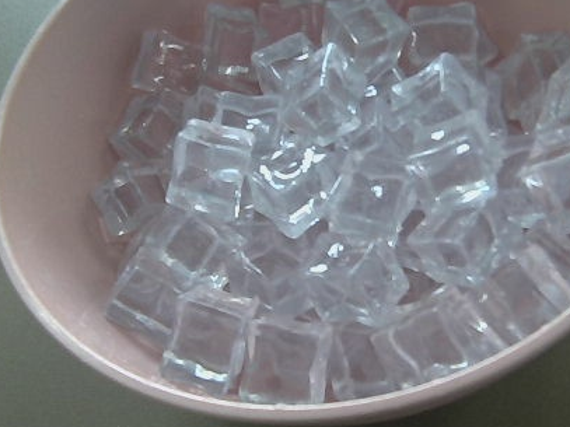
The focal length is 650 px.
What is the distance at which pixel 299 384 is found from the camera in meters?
0.184

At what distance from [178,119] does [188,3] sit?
0.149ft

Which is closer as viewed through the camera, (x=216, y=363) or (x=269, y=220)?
(x=216, y=363)

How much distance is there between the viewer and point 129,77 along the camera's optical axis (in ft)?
0.826

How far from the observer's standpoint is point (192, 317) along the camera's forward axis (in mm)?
191

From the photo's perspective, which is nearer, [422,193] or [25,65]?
[422,193]

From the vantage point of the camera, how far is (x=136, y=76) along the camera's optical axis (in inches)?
9.76

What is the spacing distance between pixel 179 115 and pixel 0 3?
0.229m

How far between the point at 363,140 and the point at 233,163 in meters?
0.044

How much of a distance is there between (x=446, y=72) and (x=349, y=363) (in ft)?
0.318

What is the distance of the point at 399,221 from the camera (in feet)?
0.659

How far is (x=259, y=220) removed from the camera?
0.700ft

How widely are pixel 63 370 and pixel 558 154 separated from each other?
20.5 centimetres

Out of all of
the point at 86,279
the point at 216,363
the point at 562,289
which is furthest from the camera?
the point at 86,279

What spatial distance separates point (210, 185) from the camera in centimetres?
21.7

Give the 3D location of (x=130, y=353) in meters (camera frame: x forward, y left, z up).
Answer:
(0.185, 0.043, -0.040)

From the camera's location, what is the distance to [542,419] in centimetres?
21.5

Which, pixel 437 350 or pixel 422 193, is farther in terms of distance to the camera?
pixel 422 193

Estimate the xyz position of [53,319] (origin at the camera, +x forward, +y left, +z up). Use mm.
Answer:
(167, 58, -27)

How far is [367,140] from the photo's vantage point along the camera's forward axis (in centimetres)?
21.4

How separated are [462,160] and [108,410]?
6.44 inches

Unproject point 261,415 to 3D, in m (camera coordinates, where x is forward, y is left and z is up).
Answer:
(0.149, 0.005, -0.046)

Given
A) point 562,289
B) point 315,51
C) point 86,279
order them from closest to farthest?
point 562,289
point 86,279
point 315,51
